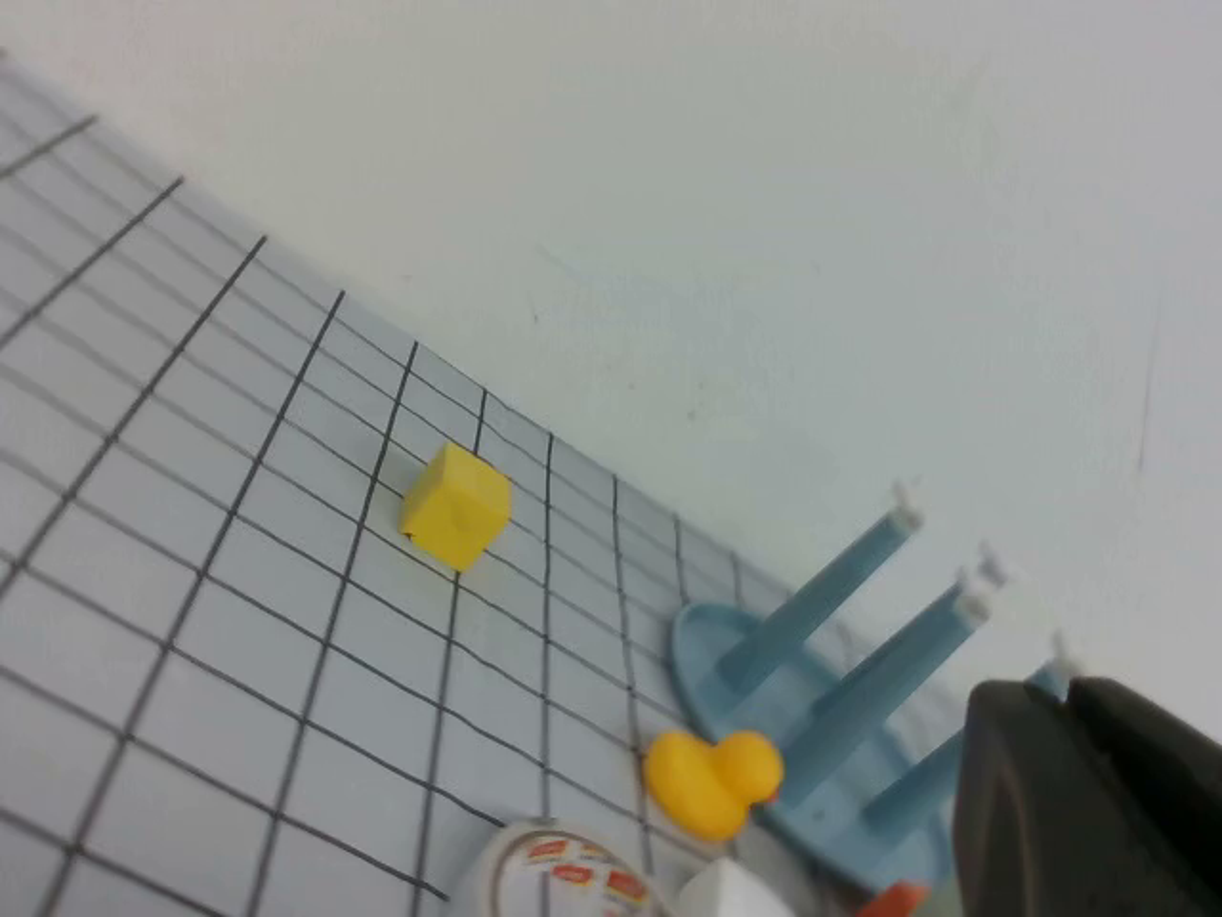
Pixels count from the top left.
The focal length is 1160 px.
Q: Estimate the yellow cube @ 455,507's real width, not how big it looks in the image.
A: 4.3 centimeters.
